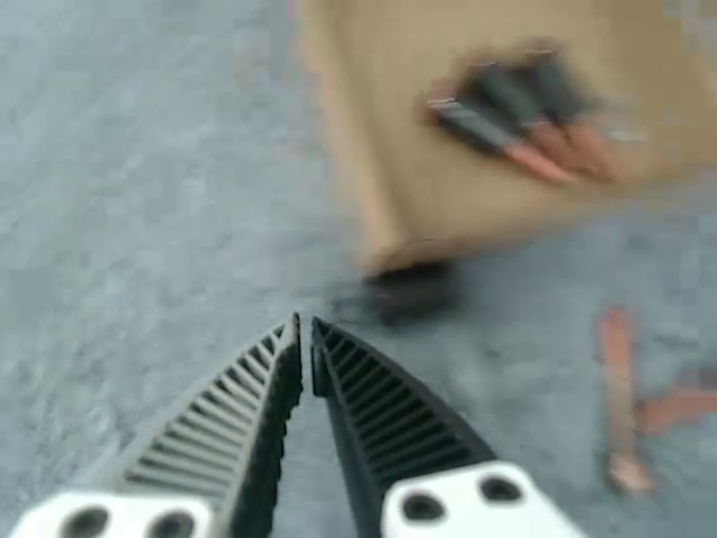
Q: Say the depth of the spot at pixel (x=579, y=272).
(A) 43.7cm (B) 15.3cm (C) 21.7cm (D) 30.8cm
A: (C) 21.7cm
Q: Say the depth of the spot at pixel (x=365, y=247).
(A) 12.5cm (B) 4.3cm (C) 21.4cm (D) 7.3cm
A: (C) 21.4cm
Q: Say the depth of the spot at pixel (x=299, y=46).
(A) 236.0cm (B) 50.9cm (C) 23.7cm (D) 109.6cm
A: (C) 23.7cm
